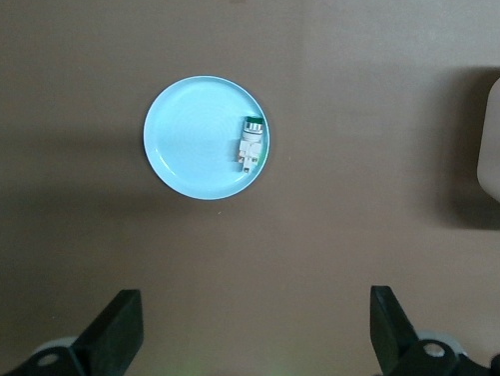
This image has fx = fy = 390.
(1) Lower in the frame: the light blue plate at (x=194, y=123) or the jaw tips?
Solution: The jaw tips are lower in the frame.
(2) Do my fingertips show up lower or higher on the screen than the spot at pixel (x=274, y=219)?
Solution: In the 2D image, the fingertips appear lower than the spot at pixel (x=274, y=219).
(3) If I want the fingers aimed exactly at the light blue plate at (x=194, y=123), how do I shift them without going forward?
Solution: 12.3 centimetres left and 6.6 centimetres up, then it's aligned.
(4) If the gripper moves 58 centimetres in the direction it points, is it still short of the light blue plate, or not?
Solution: No.
